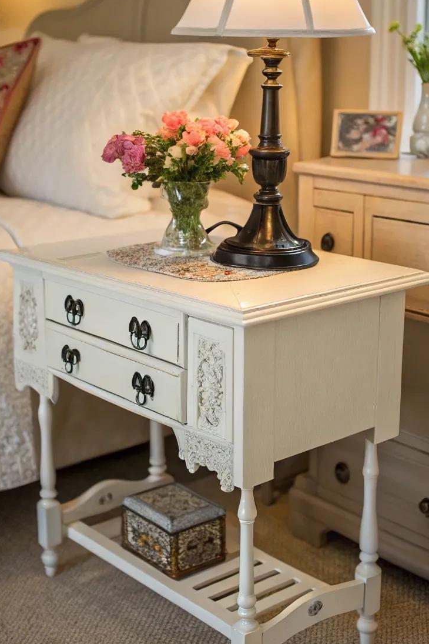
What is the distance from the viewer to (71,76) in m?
2.49

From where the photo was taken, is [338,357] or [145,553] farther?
[145,553]

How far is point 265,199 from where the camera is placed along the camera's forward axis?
65.9 inches

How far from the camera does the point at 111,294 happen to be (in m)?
1.66

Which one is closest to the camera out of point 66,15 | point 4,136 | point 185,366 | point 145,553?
point 185,366

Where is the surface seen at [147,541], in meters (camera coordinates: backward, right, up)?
(-1.95, -0.14, -0.45)

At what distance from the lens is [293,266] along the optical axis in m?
1.67

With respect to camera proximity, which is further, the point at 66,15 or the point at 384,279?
the point at 66,15

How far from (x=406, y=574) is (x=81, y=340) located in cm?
92

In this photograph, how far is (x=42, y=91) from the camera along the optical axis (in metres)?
2.53

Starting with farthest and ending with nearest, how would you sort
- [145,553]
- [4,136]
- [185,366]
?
[4,136]
[145,553]
[185,366]

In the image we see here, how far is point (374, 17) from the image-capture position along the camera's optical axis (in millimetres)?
2292

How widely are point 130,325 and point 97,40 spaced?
1.45 m

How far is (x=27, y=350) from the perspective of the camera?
1.93m

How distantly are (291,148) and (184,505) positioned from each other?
3.14 feet

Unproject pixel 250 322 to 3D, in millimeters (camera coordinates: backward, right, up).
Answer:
(-1400, 53, -1)

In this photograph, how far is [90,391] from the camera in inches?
69.7

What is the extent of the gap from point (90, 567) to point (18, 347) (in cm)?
56

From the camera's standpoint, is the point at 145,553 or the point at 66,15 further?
the point at 66,15

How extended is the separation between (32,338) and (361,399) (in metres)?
0.68

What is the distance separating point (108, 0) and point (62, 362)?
1.59 meters

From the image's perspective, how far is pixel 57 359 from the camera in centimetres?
184

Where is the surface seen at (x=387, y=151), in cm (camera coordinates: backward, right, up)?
(-211, 39, 39)
